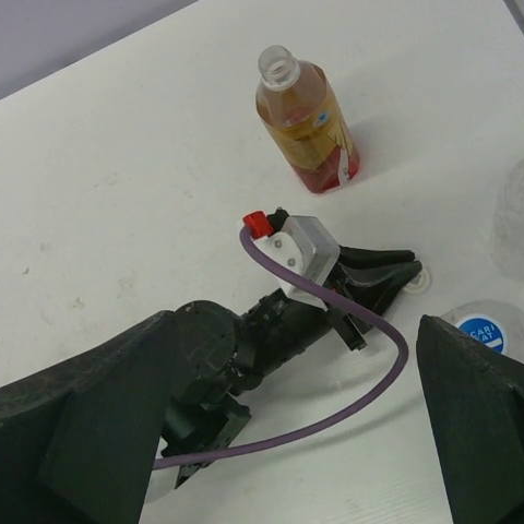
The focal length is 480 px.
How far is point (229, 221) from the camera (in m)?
0.541
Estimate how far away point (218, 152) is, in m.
0.568
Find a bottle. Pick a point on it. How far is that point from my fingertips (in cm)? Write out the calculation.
Where the fingertips would meet: at (295, 319), depth ≈ 14.9 cm
Bottle: at (297, 104), depth ≈ 38.0 cm
Ahead = object depth - fingertip depth = 38.0 - 14.9 = 23.1 cm
Right of the fingertips ≈ -0.3 cm
Down from the fingertips ≈ -14.4 cm
Total distance = √(ahead² + right² + down²) = √(23.1² + (-0.3)² + (-14.4)²) = 27.2 cm
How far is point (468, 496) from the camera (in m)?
0.103
